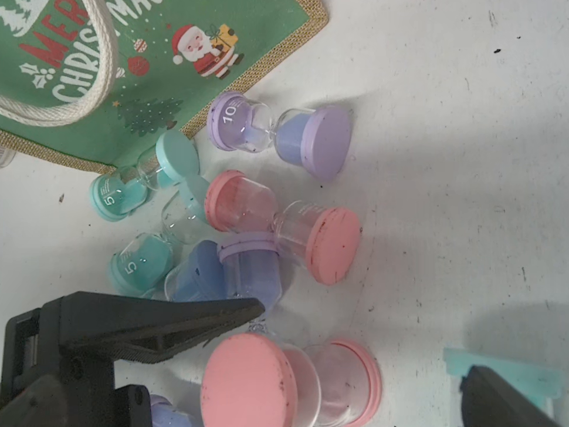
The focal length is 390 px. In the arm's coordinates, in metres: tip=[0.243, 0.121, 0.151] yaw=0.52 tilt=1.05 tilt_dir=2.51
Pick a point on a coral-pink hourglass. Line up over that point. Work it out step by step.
Coral-pink hourglass: pixel (246, 400)
Spot straight below the gripper: (409, 390)
Offset right in the image ≈ -0.040 m
Offset up in the image ≈ -0.003 m
Image right, in the arm's axes = (cos(yaw), sin(yaw)) = (cos(0.52), sin(0.52)) = (0.868, 0.497)
Image up, in the arm's axes = (-sin(yaw), cos(yaw)) = (-0.497, 0.868)
Move = offset right × image right + offset up × image up = -0.040 × (0.868, 0.497) + (-0.003) × (-0.497, 0.868) = (-0.033, -0.022) m
Goal = tip + move = (0.243, 0.121) + (-0.033, -0.022) = (0.210, 0.099) m
Length of the move = √((-0.033)² + (-0.022)²) = 0.040 m
Lined up to begin with (within 0.02 m)? 0.040 ≥ 0.02, so no
